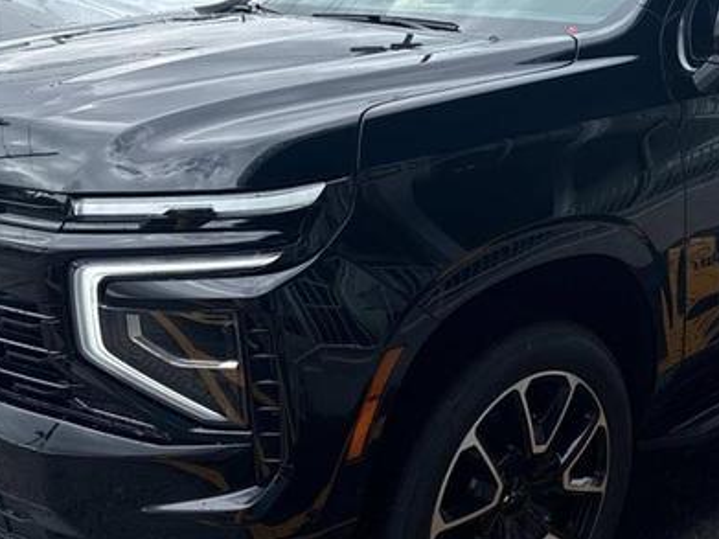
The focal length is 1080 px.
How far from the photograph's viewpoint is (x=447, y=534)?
7.63 ft

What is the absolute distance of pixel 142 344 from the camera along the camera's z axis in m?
1.97

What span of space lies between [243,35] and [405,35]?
44cm

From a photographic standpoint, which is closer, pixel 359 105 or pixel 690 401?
pixel 359 105

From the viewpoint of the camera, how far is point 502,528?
8.04ft

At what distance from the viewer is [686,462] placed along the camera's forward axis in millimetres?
3660

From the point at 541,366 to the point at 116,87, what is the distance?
108 cm

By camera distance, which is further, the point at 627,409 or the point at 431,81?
the point at 627,409

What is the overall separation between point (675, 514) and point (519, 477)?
109cm

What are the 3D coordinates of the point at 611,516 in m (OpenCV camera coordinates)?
(0.64, 0.63, 2.73)

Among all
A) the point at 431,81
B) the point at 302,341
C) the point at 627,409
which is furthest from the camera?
the point at 627,409

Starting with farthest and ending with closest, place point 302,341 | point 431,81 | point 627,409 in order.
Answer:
point 627,409, point 431,81, point 302,341

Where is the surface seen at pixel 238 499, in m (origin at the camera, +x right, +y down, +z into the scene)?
(-0.21, 0.41, 2.00)

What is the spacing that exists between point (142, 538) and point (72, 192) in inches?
25.4

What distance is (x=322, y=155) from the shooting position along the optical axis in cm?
197

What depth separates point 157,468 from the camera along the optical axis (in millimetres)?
2000

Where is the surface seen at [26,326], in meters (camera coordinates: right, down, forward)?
(-0.60, 0.10, 2.06)

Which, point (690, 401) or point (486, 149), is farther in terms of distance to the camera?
point (690, 401)

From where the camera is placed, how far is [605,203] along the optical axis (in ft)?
7.89

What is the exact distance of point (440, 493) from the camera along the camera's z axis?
2.23 metres

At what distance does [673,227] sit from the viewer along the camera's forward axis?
8.53 feet

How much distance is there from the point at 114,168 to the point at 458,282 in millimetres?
672

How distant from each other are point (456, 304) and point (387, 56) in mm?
682
